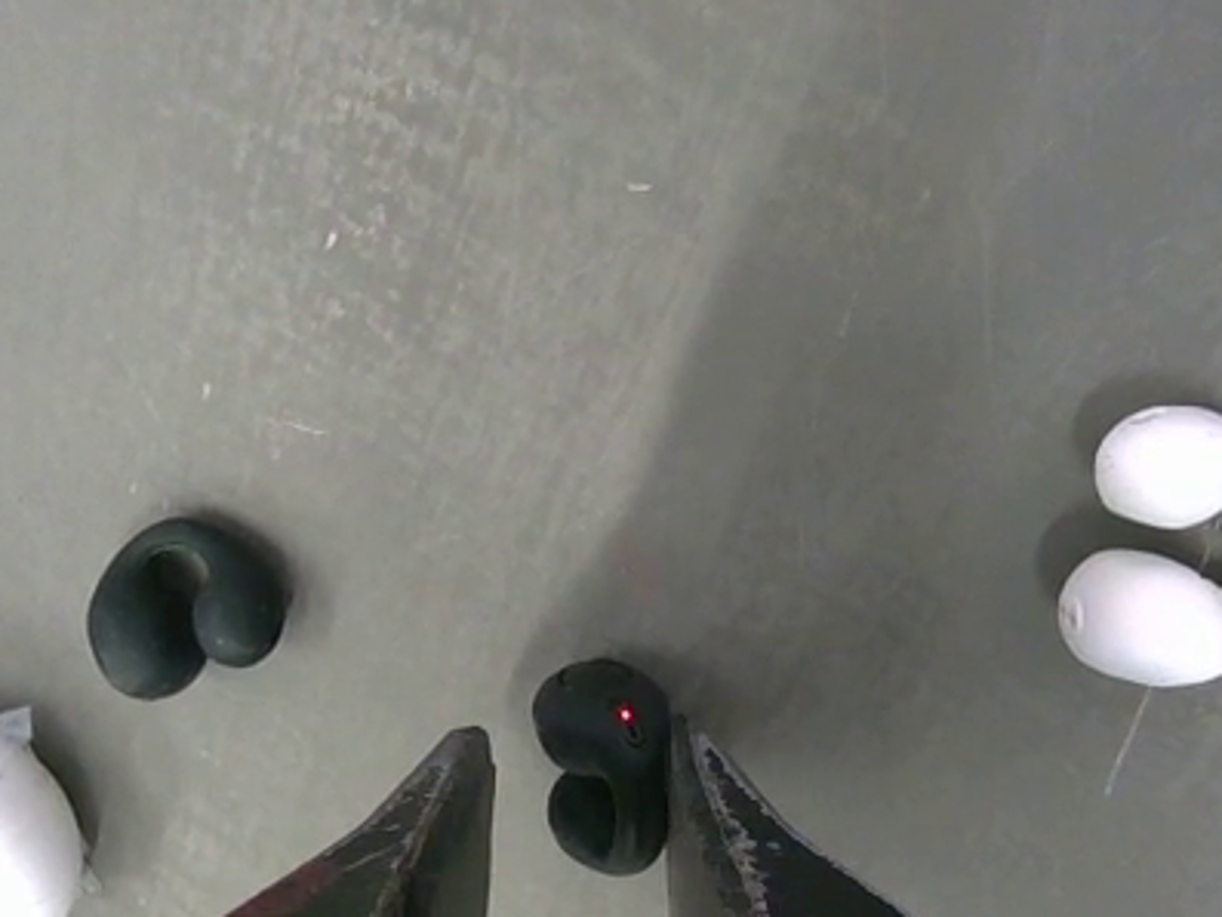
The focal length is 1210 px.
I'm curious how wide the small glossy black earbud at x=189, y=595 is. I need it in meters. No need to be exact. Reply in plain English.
In reality, the small glossy black earbud at x=189, y=595 is 0.03 meters wide.

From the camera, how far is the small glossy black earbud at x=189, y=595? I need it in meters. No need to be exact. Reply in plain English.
The depth of the small glossy black earbud at x=189, y=595 is 0.16 meters.

